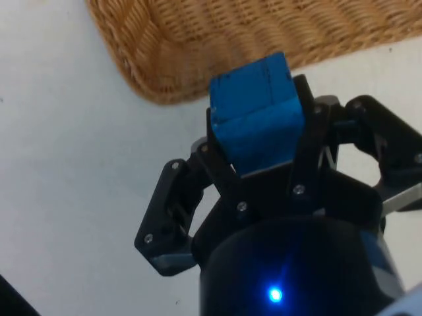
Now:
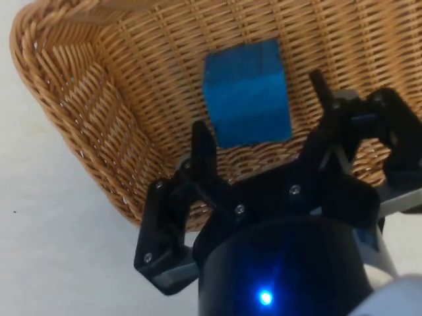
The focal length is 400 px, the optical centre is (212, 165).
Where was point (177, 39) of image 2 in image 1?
out of view
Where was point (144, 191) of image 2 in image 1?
[145, 60]
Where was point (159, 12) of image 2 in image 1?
out of view
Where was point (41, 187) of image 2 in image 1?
[32, 71]
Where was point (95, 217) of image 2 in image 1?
[85, 109]
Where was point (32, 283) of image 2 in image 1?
[12, 187]
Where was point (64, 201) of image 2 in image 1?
[55, 88]
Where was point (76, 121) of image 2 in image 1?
out of view
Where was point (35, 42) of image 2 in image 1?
out of view
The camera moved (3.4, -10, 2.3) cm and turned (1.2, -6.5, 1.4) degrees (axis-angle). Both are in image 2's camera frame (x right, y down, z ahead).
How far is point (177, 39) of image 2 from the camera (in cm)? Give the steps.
Match in image 1: out of view, so can't triangulate
Depth: about 27.9 cm
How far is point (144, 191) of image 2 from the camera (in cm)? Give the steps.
Match in image 1: (145, 60)
Lens distortion: small
Without the rotation = (145, 60) rotated by (-1.2, 6.5, -1.4) degrees = (189, 71)
Parallax in y = 71 - 191 = -120 px
Pixels from centre = 71 - 165 = -94 px
Depth = (focal length * move down - pixels from centre * move ahead) / parallax = (400 * (-10) - (-94) * 2.3) / (-120) = (-4000 - (-216.2)) / (-120) = -3783.8 / (-120) = 31.5 cm
